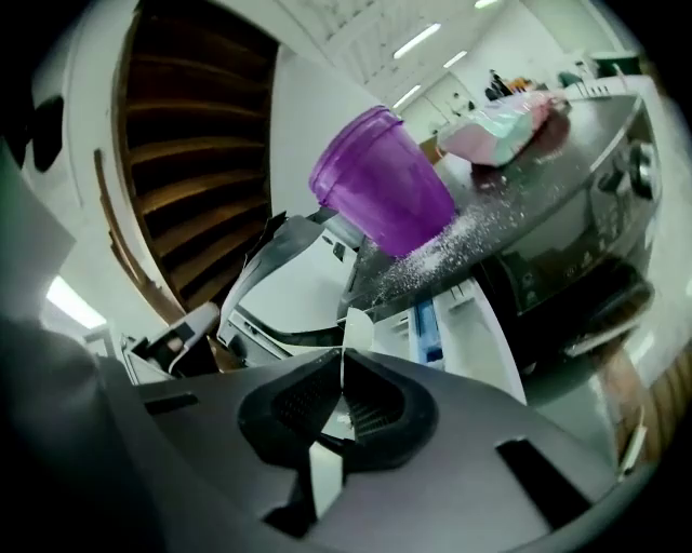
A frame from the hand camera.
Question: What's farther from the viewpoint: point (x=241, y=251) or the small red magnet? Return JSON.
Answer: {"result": null}

Question: Work out how far the purple tub is from the camera's viewpoint. Measure in millimetres. Return JSON.
Answer: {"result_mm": 169}

Question: quick check: point (x=194, y=275) or point (x=303, y=238) closer to cam? Return JSON.
Answer: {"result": "point (x=303, y=238)"}

